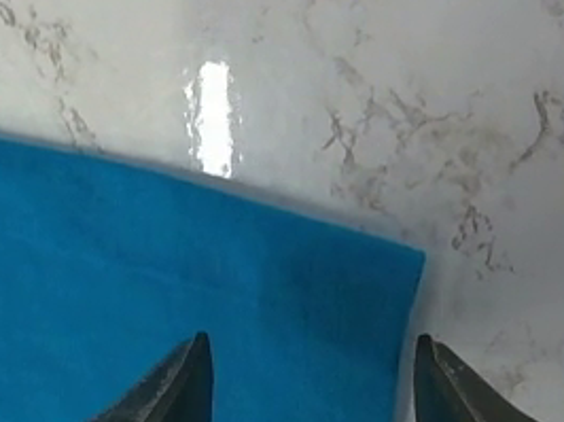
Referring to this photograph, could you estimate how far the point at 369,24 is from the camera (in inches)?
5.73

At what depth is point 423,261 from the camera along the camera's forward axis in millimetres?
153

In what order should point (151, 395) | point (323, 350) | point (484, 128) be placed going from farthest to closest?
point (323, 350) > point (484, 128) > point (151, 395)

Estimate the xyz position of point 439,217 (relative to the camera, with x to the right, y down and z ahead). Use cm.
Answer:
(2.9, 0.1, 15.1)

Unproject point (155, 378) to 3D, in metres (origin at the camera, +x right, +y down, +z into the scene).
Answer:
(-0.019, 0.025, 0.126)

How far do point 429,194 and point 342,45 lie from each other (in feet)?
0.101

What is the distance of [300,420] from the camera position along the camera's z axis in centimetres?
17.1

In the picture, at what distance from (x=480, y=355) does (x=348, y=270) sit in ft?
0.098

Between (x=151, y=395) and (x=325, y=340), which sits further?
(x=325, y=340)

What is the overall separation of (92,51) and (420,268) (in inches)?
2.98

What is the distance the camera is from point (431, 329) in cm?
15.7

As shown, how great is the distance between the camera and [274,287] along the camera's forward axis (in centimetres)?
16.4

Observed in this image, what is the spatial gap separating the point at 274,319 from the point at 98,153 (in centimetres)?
4.9

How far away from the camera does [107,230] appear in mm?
172

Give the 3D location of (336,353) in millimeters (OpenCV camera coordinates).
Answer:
(11, 28, 164)

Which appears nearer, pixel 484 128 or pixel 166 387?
pixel 166 387

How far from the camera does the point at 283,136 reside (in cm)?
15.6

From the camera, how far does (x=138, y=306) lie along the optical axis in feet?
0.574

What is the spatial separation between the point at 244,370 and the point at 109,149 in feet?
0.172

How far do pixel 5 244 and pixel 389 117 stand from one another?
8.8 centimetres

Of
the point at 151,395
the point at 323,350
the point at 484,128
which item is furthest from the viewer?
the point at 323,350

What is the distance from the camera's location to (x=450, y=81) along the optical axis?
0.144m

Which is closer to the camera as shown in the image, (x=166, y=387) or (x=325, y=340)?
(x=166, y=387)
